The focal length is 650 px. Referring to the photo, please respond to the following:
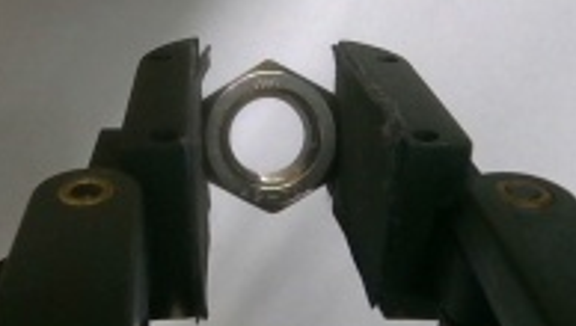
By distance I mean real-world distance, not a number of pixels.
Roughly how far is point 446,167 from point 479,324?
0.065 feet

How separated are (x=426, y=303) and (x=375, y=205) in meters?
0.02

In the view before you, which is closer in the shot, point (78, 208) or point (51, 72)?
point (78, 208)

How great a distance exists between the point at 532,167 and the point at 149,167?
136mm

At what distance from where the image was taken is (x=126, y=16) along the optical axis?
0.574 ft

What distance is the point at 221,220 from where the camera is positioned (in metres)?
0.18

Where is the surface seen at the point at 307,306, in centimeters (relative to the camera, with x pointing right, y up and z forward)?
(0.5, -4.0, 18.0)

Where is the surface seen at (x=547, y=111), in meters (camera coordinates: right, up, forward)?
(0.073, 0.015, 0.190)

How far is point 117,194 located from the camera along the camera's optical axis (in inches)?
3.08

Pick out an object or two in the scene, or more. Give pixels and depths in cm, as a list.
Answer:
- steel hex nut [271, 134]: 17.6 cm

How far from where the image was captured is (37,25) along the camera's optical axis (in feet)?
0.56

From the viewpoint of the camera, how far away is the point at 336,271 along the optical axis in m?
0.18

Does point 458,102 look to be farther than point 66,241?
Yes

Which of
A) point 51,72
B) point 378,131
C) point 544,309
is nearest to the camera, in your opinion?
point 544,309

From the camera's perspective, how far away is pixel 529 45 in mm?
189

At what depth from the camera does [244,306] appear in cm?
17.8

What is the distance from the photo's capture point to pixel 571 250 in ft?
0.24

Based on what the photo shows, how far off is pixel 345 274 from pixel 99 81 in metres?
0.09
